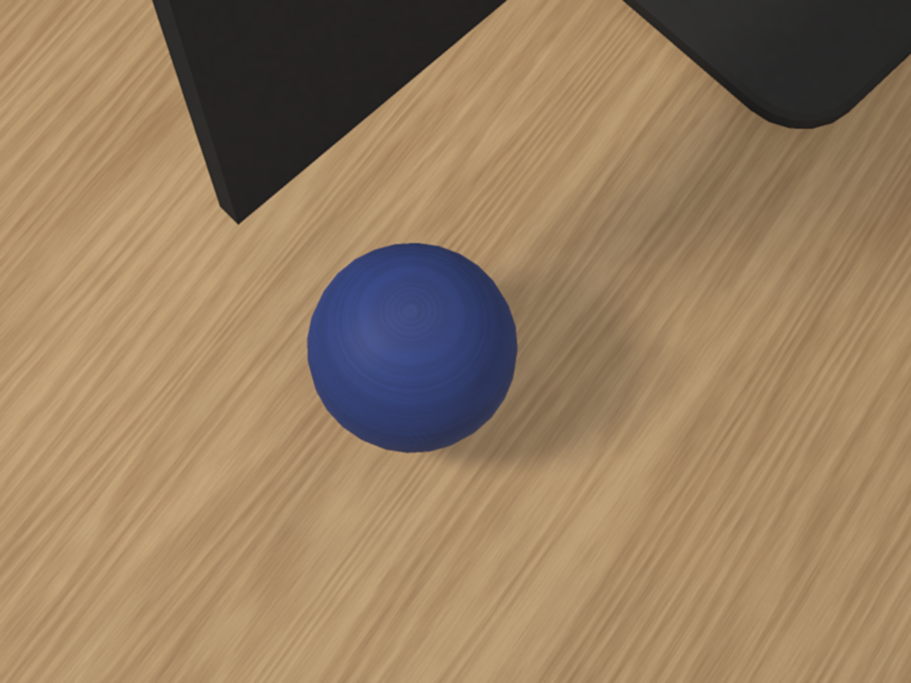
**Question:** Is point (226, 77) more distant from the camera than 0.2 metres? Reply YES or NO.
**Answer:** YES

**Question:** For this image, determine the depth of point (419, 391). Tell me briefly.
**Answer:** It's about 0.420 metres away.

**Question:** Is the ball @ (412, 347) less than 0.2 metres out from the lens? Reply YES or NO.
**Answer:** NO

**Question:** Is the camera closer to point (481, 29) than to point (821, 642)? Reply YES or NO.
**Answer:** NO

